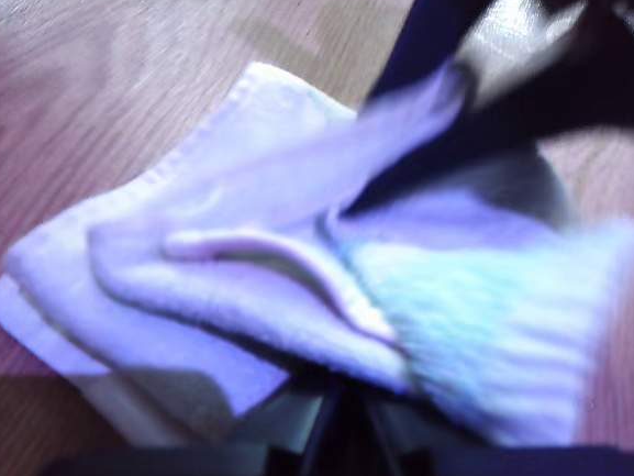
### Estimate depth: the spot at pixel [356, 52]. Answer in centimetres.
23 centimeters

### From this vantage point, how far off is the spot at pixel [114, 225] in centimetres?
14 centimeters

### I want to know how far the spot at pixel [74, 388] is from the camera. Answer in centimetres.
12 centimeters

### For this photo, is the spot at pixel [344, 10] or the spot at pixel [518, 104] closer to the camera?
The spot at pixel [518, 104]

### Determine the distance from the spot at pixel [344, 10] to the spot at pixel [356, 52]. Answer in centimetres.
3 centimeters

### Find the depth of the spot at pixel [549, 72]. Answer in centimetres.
11 centimeters

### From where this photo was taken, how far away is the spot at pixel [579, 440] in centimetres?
14 centimeters

